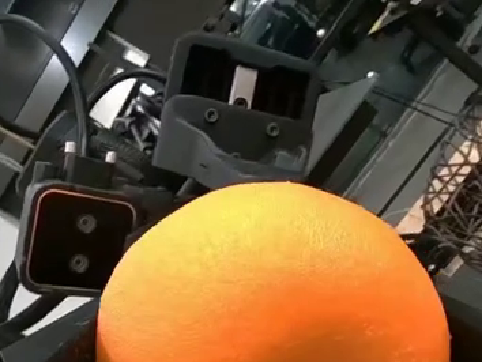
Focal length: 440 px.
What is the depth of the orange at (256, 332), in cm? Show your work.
Real size ≈ 6.9 cm
Opposite edges: (98, 332), (447, 332)
Apparent size = 447 − 98 = 349 px
Depth = focal length × real size / apparent size = 440 × 6.9 / 349 = 8.7 cm
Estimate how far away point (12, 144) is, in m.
3.457
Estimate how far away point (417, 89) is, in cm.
343.5
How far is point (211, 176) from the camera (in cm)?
18.4
